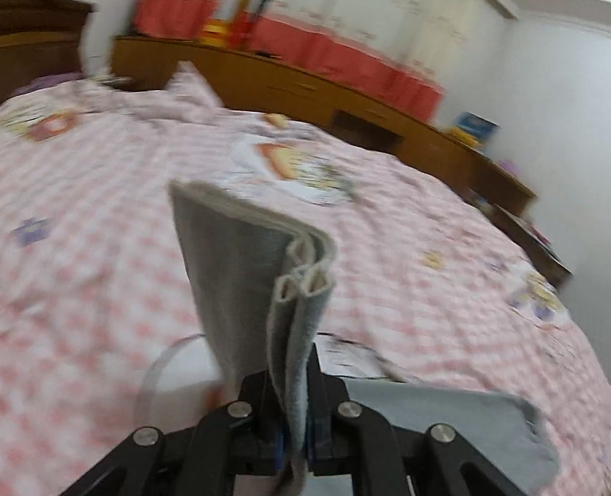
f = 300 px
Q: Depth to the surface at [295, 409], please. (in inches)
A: About 2.8 in.
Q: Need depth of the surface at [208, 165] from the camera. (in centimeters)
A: 54.5 cm from the camera.
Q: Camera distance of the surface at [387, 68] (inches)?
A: Somewhere near 85.9 in.
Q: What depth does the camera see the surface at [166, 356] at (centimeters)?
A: Roughly 24.9 cm from the viewpoint.
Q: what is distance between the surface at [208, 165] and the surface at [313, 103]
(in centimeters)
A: It comes to 168.8 cm.
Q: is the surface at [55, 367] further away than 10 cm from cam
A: yes
